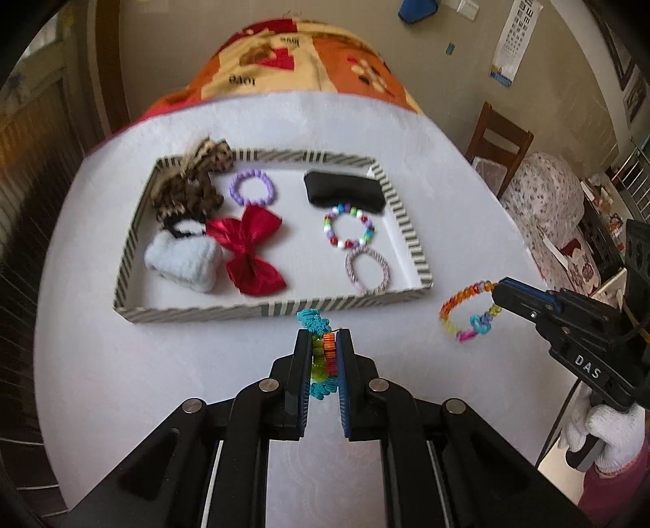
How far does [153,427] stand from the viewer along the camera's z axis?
155mm

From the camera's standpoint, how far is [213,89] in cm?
32.6

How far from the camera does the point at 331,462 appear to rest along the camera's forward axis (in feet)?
0.587

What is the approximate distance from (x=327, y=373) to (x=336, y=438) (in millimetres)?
120

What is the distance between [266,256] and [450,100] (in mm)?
974

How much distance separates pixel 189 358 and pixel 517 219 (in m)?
1.534

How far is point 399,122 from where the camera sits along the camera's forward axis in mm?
443

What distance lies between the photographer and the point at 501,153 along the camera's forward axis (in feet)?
2.711

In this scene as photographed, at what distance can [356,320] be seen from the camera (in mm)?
256

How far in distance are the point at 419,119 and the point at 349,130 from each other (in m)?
0.221

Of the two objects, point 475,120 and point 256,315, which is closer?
point 256,315

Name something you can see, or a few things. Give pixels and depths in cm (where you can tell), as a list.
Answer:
- wooden chair (500,142): 82.6 cm
- leopard scrunchie (191,183): 27.9 cm
- striped tray (268,311): 22.1 cm
- rainbow flower bracelet (315,321)
- woven hair tie (368,270)

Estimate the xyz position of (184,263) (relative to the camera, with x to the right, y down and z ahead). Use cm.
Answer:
(-12.9, -0.8, 20.3)

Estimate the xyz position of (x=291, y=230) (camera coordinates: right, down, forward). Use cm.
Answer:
(-4.0, -5.0, 29.5)

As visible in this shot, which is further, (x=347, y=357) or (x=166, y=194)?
(x=166, y=194)

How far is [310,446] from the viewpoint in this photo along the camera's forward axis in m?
0.184

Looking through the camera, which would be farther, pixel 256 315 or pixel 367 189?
pixel 367 189

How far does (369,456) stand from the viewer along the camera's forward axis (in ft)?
0.614
